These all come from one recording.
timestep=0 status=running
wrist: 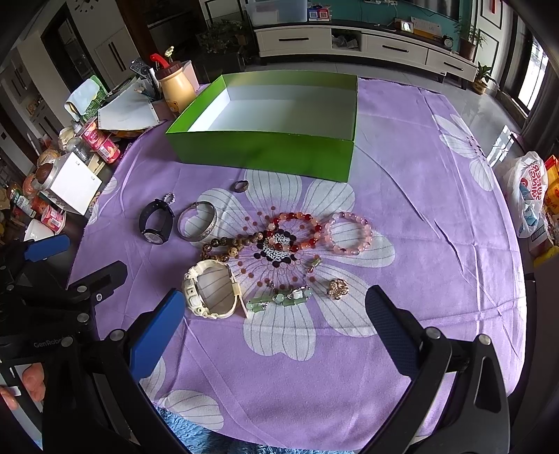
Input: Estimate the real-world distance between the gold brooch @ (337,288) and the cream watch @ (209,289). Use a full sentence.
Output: Going straight from the gold brooch @ (337,288) to the cream watch @ (209,289) covers 144 mm.
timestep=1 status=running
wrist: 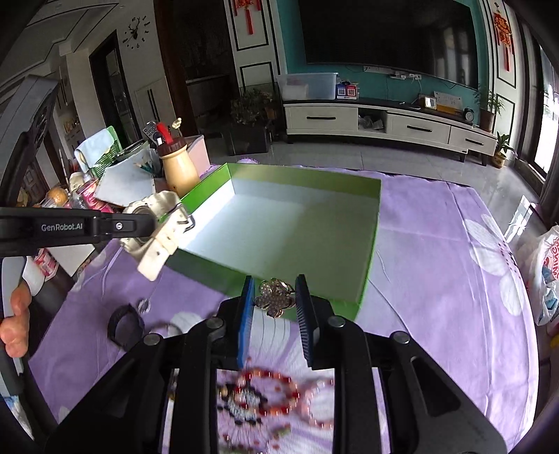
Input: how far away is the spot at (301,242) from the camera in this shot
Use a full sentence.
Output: The camera sees the spot at (301,242) at a depth of 308 mm.
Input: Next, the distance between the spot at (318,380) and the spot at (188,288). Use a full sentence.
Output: The Euclidean distance from the spot at (318,380) to the spot at (188,288) measures 203 mm.
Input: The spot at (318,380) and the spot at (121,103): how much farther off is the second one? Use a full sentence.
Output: The spot at (121,103) sits deeper in the scene than the spot at (318,380), by 2319 mm.
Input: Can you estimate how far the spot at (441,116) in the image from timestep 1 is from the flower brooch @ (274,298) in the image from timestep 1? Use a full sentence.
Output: From the flower brooch @ (274,298) in the image from timestep 1 to the spot at (441,116) in the image from timestep 1 it is 1960 mm.
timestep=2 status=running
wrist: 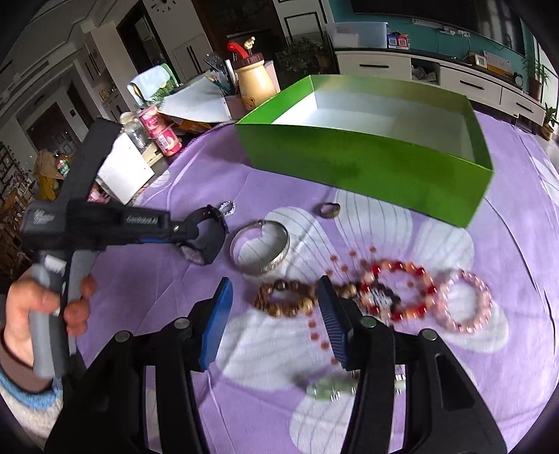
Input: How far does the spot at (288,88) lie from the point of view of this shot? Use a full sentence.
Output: The picture puts the spot at (288,88) at a depth of 288 mm.
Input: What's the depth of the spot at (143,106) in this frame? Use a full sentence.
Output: Judging by eye, the spot at (143,106) is 452 mm from the camera.
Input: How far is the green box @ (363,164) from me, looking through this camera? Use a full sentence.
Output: Measured from the camera, the green box @ (363,164) is 180 mm away.
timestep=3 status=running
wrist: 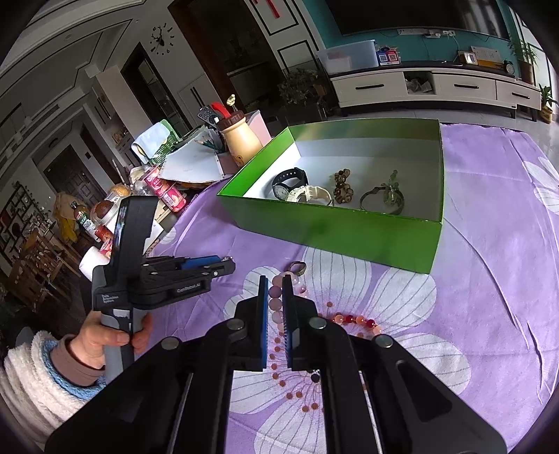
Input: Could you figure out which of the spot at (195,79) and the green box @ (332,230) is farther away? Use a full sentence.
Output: Of the spot at (195,79) and the green box @ (332,230), the camera is farther from the spot at (195,79).
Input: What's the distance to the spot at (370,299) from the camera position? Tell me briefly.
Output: The spot at (370,299) is at a depth of 181 mm.
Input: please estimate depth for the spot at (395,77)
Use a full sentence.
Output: Relative to the camera, the spot at (395,77) sits at a depth of 1144 mm.
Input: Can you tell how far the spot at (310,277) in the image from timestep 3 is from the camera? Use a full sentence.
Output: The camera is separated from the spot at (310,277) in the image from timestep 3 by 230 mm.
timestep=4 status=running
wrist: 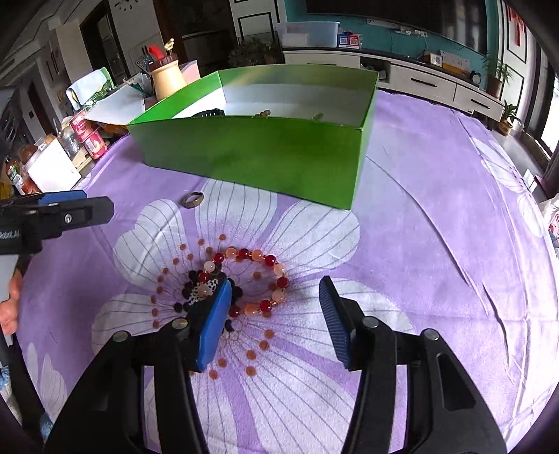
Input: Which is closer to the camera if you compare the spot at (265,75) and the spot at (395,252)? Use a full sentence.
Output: In the depth comparison of the spot at (265,75) and the spot at (395,252), the closer one is the spot at (395,252).
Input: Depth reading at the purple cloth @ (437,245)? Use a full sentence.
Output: Looking through the camera, the purple cloth @ (437,245) is about 137 mm away.
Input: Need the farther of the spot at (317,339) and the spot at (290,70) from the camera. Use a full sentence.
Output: Of the spot at (317,339) and the spot at (290,70), the one with the larger depth is the spot at (290,70).
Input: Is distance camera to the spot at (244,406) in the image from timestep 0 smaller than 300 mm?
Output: yep
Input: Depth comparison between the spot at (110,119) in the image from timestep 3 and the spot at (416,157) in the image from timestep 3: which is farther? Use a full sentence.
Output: Depth comparison of the spot at (110,119) in the image from timestep 3 and the spot at (416,157) in the image from timestep 3: the farther is the spot at (110,119) in the image from timestep 3.
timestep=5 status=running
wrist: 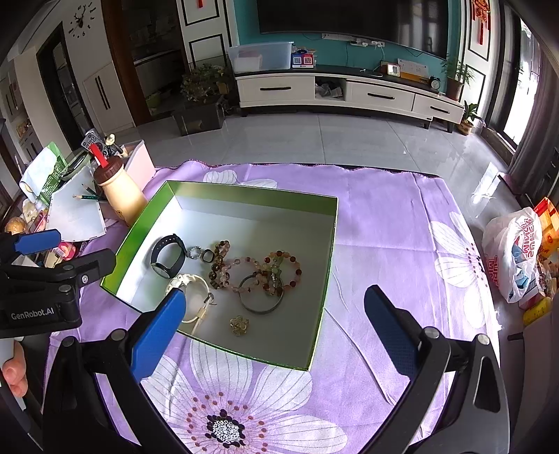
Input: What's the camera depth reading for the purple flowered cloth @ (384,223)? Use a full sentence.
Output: The purple flowered cloth @ (384,223) is at a depth of 327 mm.
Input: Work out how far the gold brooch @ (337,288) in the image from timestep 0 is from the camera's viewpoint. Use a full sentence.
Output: The gold brooch @ (337,288) in the image from timestep 0 sits 206 mm from the camera.
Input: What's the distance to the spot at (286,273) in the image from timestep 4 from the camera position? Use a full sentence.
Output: The distance between the lens and the spot at (286,273) in the image from timestep 4 is 143 mm.
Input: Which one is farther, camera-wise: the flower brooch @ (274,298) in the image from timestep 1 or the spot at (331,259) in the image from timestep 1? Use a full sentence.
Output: Between the flower brooch @ (274,298) in the image from timestep 1 and the spot at (331,259) in the image from timestep 1, the object deeper in the scene is the spot at (331,259) in the image from timestep 1.
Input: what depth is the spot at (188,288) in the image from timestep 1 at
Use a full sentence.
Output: The camera sees the spot at (188,288) in the image from timestep 1 at a depth of 271 mm.
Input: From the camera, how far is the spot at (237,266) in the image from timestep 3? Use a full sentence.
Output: Judging by eye, the spot at (237,266) in the image from timestep 3 is 288 mm from the camera.
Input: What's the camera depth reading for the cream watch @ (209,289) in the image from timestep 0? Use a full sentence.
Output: The cream watch @ (209,289) in the image from timestep 0 sits 237 mm from the camera.
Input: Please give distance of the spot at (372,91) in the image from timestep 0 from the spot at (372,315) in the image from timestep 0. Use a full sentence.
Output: The real-world distance between the spot at (372,91) in the image from timestep 0 and the spot at (372,315) in the image from timestep 0 is approximately 493 mm.
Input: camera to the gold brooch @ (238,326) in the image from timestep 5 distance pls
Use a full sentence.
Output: The scene depth at the gold brooch @ (238,326) in the image from timestep 5 is 234 mm.
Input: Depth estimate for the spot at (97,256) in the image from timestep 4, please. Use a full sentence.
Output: The picture puts the spot at (97,256) in the image from timestep 4 at a depth of 174 mm.
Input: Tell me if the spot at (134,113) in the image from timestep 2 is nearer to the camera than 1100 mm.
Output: yep
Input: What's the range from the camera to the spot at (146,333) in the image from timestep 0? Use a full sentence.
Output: Seen from the camera, the spot at (146,333) in the image from timestep 0 lies at a depth of 68 mm.
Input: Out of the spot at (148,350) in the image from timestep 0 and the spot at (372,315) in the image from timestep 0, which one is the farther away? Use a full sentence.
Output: When the spot at (148,350) in the image from timestep 0 and the spot at (372,315) in the image from timestep 0 are compared by camera distance, the farther is the spot at (372,315) in the image from timestep 0.
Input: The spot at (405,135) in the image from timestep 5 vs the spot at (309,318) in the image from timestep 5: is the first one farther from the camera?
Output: yep
